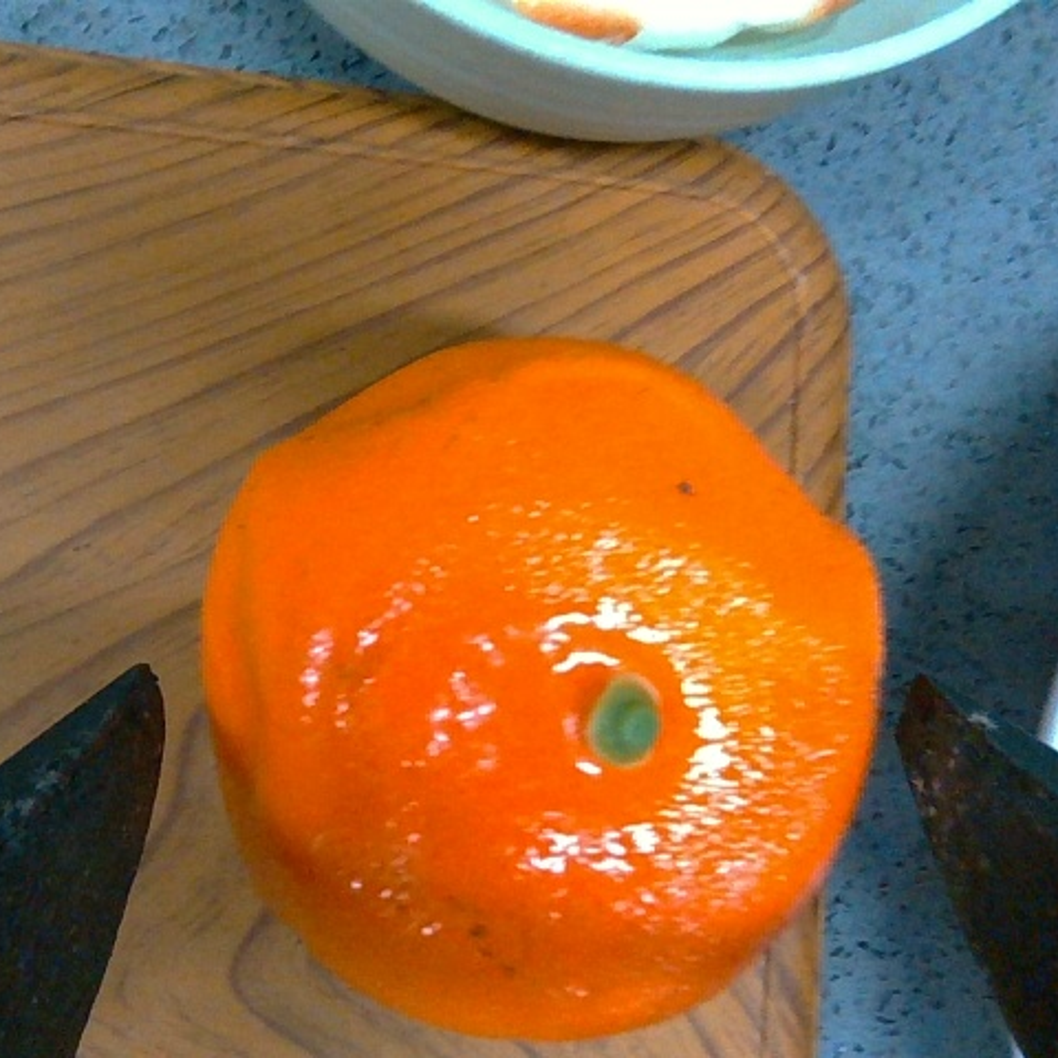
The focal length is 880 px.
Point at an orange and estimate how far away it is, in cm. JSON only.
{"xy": [543, 649], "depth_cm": 7.4}
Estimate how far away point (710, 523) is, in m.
0.077
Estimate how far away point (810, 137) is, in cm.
16.0
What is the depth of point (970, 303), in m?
0.163
